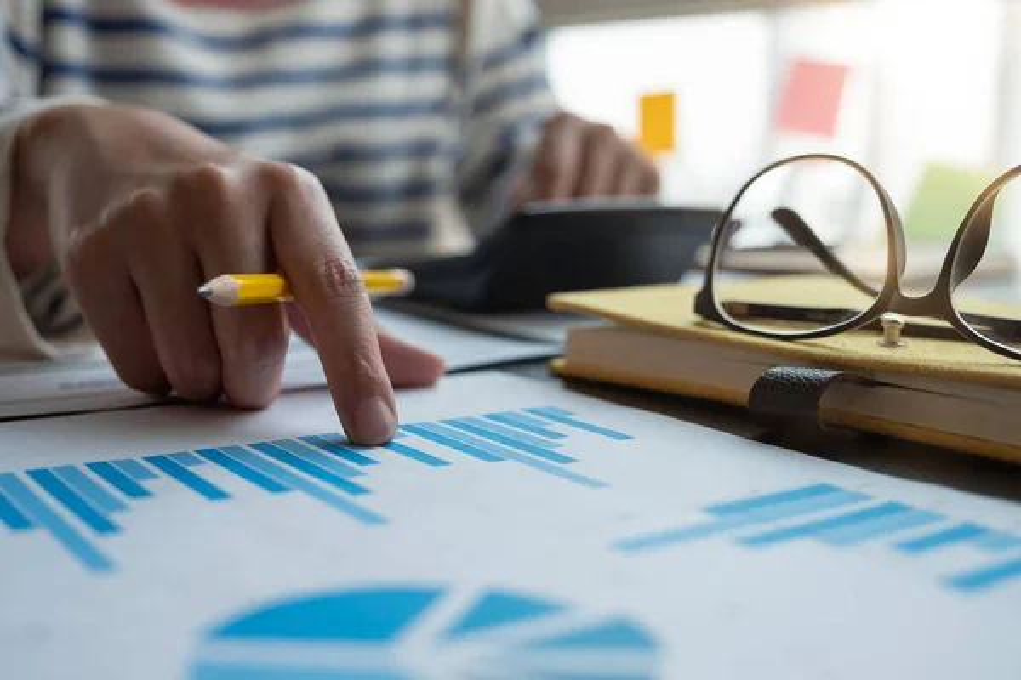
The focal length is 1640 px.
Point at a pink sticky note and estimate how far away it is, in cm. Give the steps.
Pixel: (812, 97)
Edge pixels: (795, 131), (827, 63)
Apparent size = sqrt((827 - 795)**2 + (131 - 63)**2) = 75 px
Real size ~ 7.6 cm
Depth = focal length * real size / apparent size = 1640 * 7.6 / 75 = 166.2 cm
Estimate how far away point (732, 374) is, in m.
0.73
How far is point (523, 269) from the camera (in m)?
0.98
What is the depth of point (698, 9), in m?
1.61
